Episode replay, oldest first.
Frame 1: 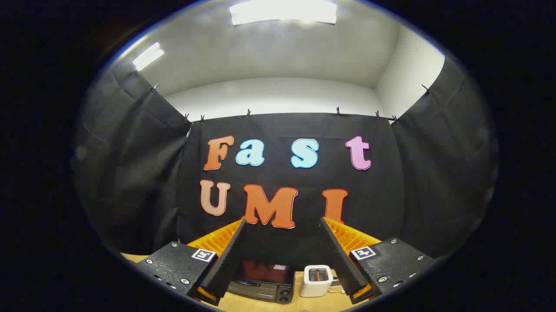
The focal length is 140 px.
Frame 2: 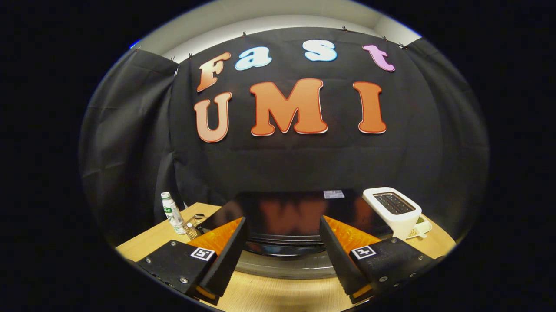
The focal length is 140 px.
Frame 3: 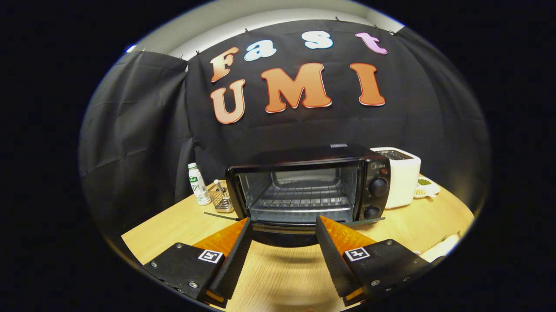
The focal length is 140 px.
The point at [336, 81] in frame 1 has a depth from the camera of 195 cm.
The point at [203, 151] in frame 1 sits 103 cm from the camera.
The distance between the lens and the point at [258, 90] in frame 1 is 191 cm.
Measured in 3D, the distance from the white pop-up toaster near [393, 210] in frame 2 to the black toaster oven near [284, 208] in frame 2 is 26 cm.
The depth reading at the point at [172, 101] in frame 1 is 205 cm.
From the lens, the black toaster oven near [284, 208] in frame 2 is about 27 cm away.
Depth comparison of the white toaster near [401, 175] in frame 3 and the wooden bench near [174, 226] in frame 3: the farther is the wooden bench.
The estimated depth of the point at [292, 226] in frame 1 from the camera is 74 cm.
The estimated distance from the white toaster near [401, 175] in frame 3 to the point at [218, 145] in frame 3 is 93 cm.
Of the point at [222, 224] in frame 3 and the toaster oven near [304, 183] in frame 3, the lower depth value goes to the point at [222, 224] in frame 3.
